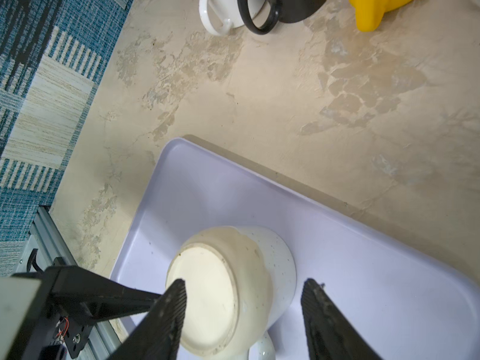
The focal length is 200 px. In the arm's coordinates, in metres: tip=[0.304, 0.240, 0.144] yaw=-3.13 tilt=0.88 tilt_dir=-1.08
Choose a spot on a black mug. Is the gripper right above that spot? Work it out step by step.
Black mug: at (288, 11)
Going straight down, the gripper lands at: (304, 265)
Error right in the picture ≈ 0.011 m (measured parallel to the ground, though from here the point appears left of the landing spot)
Error up in the picture ≈ 0.274 m
Picture right, in the arm's axes = (cos(yaw), sin(yaw)) = (cos(-3.13), sin(-3.13)) = (-1.000, -0.012)
Picture up, in the arm's axes = (-sin(yaw), cos(yaw)) = (0.012, -1.000)
Move = error right × picture right + error up × picture up = 0.011 × (-1.000, -0.012) + 0.274 × (0.012, -1.000) = (-0.008, -0.274) m
New position = tip + move = (0.304, 0.240) + (-0.008, -0.274) = (0.296, -0.034) m
Distance to move = √((-0.008)² + (-0.274)²) = 0.274 m
Lined up (within 0.02 m)? 0.274 ≥ 0.02, so no
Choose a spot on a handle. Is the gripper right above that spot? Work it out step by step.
Handle: at (228, 24)
Going straight down, the gripper lands at: (304, 265)
Error right in the picture ≈ -0.074 m
Error up in the picture ≈ 0.302 m
Picture right, in the arm's axes = (cos(yaw), sin(yaw)) = (cos(-3.13), sin(-3.13)) = (-1.000, -0.012)
Picture up, in the arm's axes = (-sin(yaw), cos(yaw)) = (0.012, -1.000)
Move = error right × picture right + error up × picture up = -0.074 × (-1.000, -0.012) + 0.302 × (0.012, -1.000) = (0.078, -0.301) m
New position = tip + move = (0.304, 0.240) + (0.078, -0.301) = (0.382, -0.061) m
Distance to move = √(0.078² + (-0.301)²) = 0.311 m
Lined up (within 0.02 m)? 0.311 ≥ 0.02, so no
